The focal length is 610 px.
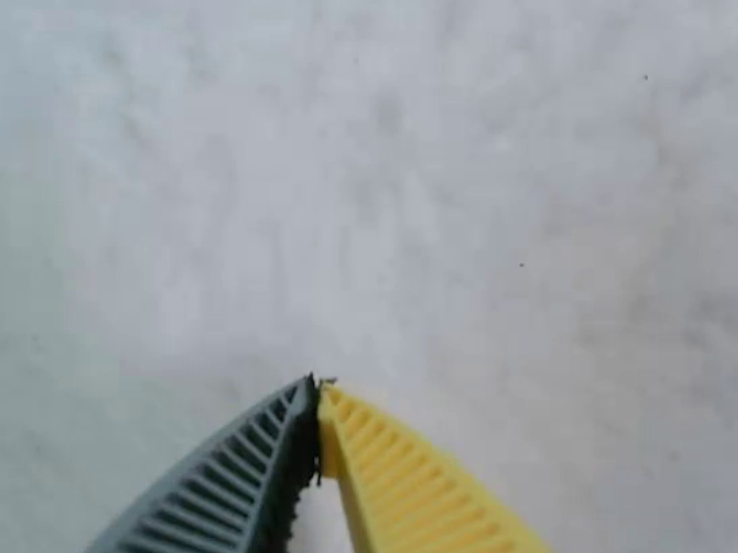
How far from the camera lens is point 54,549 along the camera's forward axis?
0.149 meters

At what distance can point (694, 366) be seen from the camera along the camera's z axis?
0.153 metres

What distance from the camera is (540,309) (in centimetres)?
15.8

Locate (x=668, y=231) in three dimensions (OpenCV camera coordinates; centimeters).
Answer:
(7.8, -1.2, 16.2)

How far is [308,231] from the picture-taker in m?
0.167

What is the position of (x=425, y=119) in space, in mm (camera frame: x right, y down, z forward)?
(16, -44, 174)

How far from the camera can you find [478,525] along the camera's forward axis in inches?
3.61

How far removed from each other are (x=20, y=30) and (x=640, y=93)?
18.6cm

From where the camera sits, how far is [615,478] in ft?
0.482

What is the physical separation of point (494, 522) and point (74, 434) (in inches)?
4.55

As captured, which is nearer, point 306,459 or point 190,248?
point 306,459

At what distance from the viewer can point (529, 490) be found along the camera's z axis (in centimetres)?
14.7

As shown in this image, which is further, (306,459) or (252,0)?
(252,0)

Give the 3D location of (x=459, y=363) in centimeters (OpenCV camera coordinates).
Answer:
(2.3, 2.2, 15.6)

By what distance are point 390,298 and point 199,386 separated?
5.5 centimetres

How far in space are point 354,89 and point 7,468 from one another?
13.9cm

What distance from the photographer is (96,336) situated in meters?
0.163

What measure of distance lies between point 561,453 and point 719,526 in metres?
0.039

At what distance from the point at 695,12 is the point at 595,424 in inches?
4.77

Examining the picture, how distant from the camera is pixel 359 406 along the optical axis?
123 millimetres

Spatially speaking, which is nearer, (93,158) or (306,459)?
(306,459)
